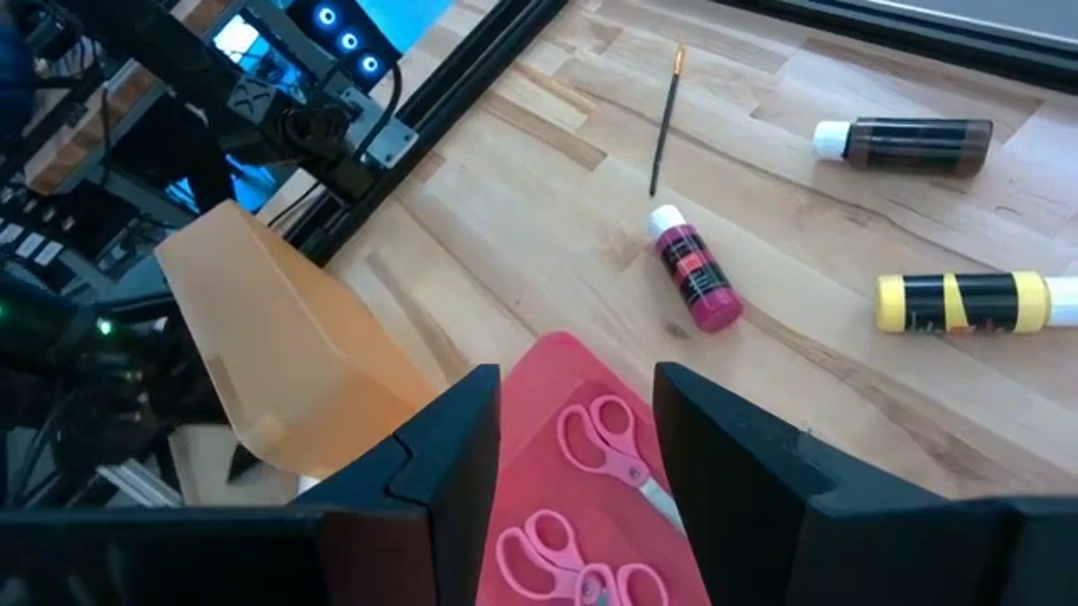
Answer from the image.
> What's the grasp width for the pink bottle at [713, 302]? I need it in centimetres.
3.1 centimetres
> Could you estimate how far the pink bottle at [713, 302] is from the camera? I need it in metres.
0.362 metres
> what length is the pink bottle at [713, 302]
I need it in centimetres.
10.3 centimetres
